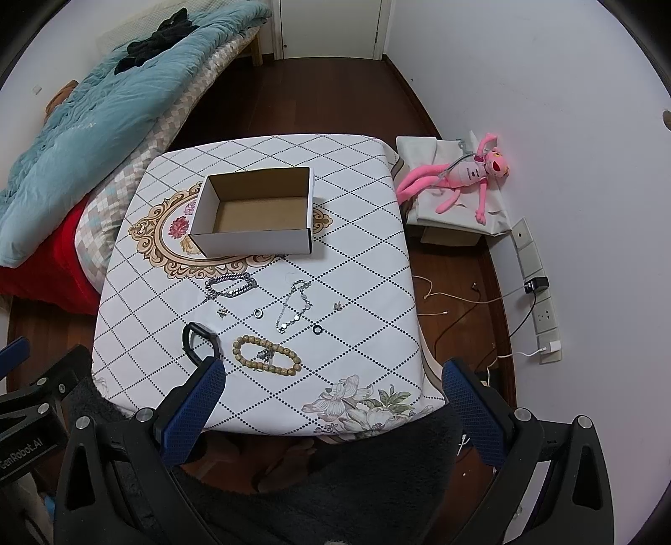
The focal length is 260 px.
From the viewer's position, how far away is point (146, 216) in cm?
41.1

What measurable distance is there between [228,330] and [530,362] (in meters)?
0.817

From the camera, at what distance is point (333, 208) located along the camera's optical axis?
42.6 centimetres

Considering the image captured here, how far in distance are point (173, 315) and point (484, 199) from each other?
896mm

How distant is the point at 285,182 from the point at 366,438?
414mm

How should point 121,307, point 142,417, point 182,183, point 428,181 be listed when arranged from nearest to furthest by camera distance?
point 142,417, point 121,307, point 182,183, point 428,181

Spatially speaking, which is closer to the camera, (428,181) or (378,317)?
(378,317)

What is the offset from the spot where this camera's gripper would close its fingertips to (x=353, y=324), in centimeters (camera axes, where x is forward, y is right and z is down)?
(22.8, 2.6, 1.8)

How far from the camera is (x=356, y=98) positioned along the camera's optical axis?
4.219 feet

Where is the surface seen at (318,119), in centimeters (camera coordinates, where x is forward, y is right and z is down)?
(117.7, -8.2, -88.1)

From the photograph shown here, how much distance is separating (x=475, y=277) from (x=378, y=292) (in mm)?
684

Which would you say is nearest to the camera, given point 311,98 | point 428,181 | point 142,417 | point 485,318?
point 142,417

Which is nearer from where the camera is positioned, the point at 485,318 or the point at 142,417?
the point at 142,417

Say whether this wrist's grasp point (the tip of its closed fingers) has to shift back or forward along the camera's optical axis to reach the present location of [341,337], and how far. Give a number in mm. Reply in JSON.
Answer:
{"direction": "forward", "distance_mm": 220}

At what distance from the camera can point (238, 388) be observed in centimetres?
31.6

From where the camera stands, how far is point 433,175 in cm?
78.2

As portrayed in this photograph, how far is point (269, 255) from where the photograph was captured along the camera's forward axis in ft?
1.276

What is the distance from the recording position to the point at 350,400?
318 millimetres

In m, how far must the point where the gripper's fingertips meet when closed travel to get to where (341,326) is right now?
0.227

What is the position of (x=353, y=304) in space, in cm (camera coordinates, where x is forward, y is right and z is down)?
(36.8, 2.8, 2.8)

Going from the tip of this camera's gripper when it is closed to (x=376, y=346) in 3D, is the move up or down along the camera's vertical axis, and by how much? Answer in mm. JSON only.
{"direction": "down", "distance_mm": 49}

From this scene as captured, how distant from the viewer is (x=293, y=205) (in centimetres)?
42.1

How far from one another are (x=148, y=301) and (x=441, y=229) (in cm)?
80.5

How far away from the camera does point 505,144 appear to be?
62.1 centimetres

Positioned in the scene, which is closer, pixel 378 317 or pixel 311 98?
pixel 378 317

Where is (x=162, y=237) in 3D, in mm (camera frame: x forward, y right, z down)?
(395, -315, -87)

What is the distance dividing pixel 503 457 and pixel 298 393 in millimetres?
299
